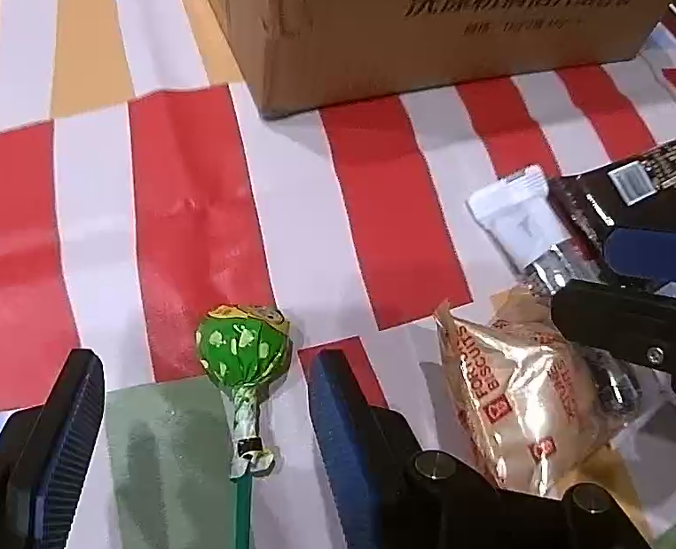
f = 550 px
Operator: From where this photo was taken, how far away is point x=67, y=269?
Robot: 6.6 in
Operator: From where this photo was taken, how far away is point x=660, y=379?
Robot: 7.4 in
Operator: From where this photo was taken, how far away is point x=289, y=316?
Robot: 6.9 in
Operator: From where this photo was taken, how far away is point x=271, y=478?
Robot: 6.0 in
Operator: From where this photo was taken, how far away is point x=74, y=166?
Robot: 7.3 in
